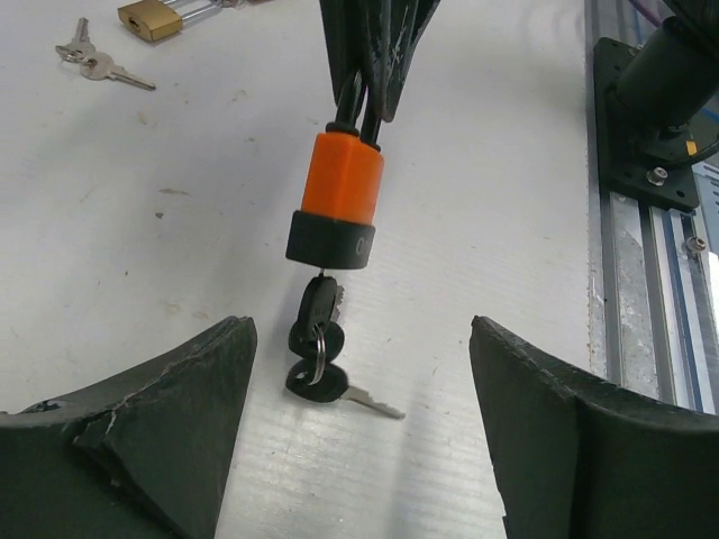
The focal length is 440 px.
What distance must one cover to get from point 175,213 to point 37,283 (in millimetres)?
67

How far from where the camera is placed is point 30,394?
16.7 centimetres

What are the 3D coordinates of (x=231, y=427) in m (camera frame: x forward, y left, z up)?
(0.126, 0.037, -0.044)

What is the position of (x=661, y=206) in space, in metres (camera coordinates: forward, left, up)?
(0.306, -0.211, 0.048)

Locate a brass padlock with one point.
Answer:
(151,17)

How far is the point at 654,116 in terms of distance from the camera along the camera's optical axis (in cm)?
32.4

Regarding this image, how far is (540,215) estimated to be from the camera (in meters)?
0.274

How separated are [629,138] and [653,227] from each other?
76 mm

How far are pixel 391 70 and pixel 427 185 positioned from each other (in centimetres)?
13.1

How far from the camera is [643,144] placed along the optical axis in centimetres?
31.9

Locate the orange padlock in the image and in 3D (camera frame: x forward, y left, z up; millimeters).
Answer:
[342, 191], at (136, 6, 25)

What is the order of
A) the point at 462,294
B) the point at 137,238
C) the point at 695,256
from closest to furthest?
the point at 137,238
the point at 462,294
the point at 695,256

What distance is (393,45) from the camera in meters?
0.137

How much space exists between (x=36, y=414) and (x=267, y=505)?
0.118 metres

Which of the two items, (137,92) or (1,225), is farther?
(137,92)

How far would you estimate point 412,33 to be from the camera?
0.148 metres

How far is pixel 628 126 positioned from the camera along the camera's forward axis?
33.1 centimetres

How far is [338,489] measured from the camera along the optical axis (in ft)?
0.563
